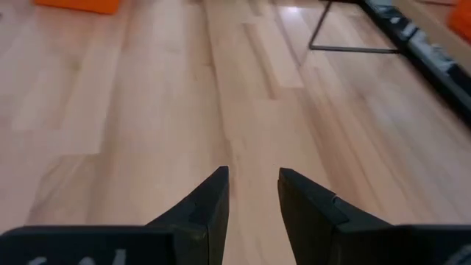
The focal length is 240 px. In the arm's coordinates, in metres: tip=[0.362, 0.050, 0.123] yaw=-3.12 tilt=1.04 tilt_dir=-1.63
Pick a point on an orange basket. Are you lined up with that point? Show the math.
Orange basket: at (455, 23)
Spot straight below the gripper: (225, 249)
Error right in the image: about 0.183 m
Error up in the image: about 0.156 m
Image right, in the arm's axes = (cos(yaw), sin(yaw)) = (cos(-3.12), sin(-3.12)) = (-1.000, -0.022)
Image up, in the arm's axes = (-sin(yaw), cos(yaw)) = (0.022, -1.000)
Move = error right * image right + error up * image up = 0.183 * (-1.000, -0.022) + 0.156 * (0.022, -1.000) = (-0.180, -0.160) m
Target = tip + move = (0.362, 0.050) + (-0.180, -0.160) = (0.182, -0.110) m
Length of the move = sqrt((-0.180)^2 + (-0.160)^2) = 0.241 m
Lined up (within 0.02 m)? 0.241 >= 0.02, so no
